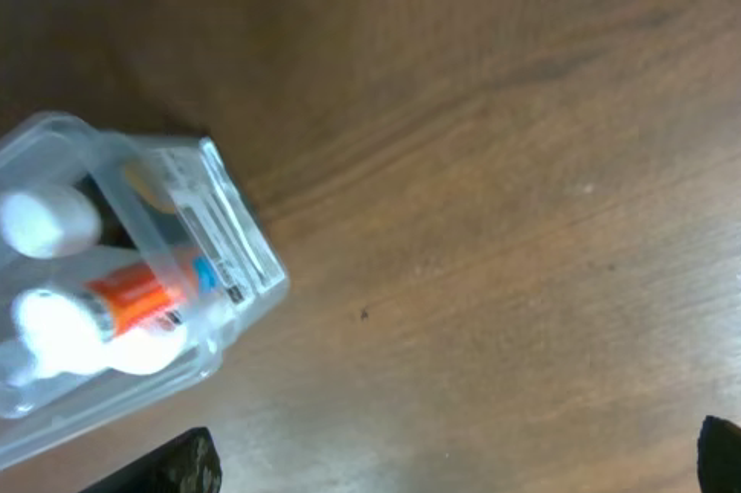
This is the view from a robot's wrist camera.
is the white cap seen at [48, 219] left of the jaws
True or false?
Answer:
true
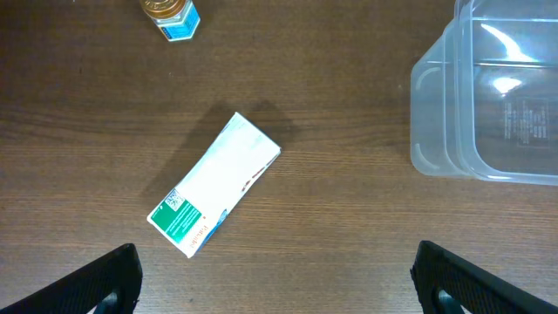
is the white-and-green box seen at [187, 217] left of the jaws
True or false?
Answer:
true
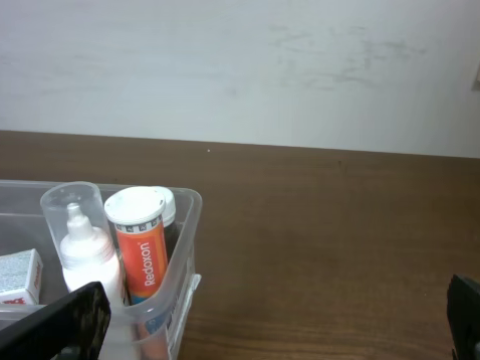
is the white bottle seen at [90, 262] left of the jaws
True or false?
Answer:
true
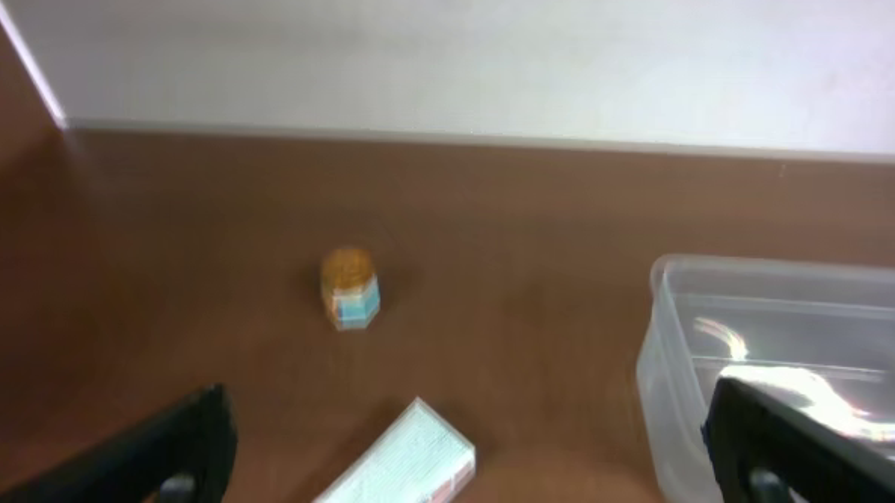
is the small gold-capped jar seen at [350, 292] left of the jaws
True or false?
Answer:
true
